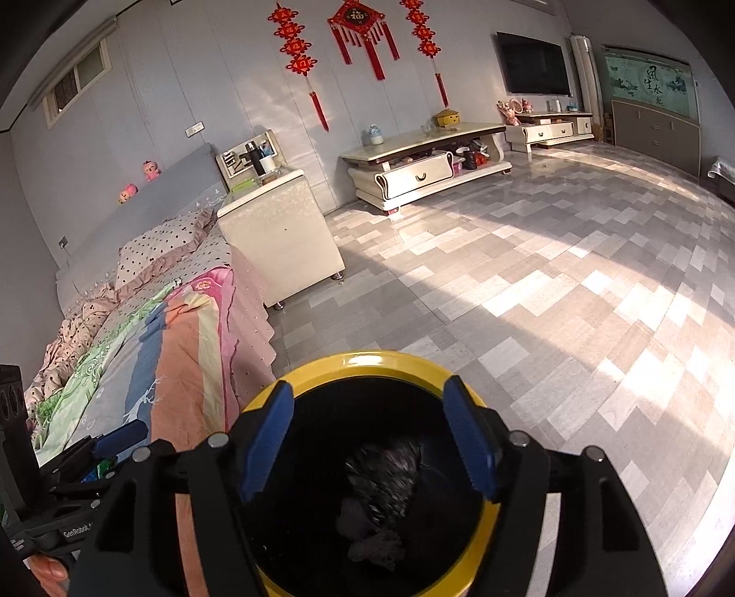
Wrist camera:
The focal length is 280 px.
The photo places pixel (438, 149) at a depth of 1.87 meters.
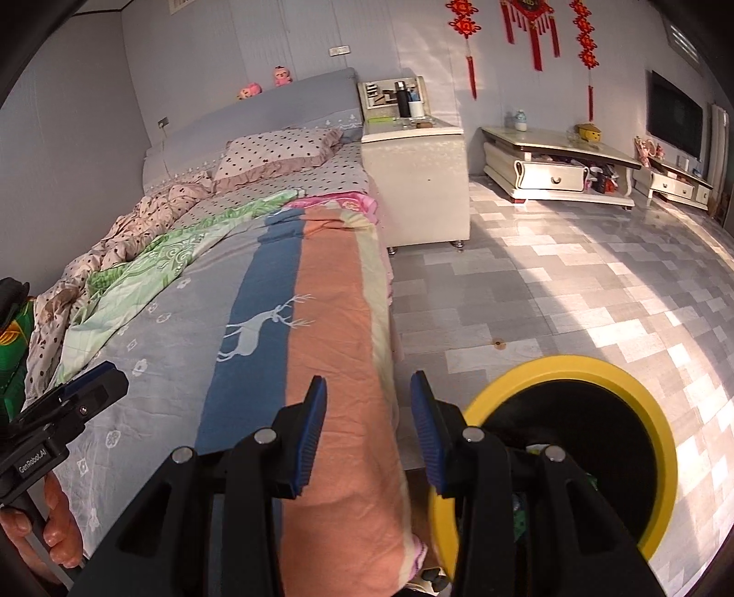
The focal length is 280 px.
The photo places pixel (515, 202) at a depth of 1.65 meters.
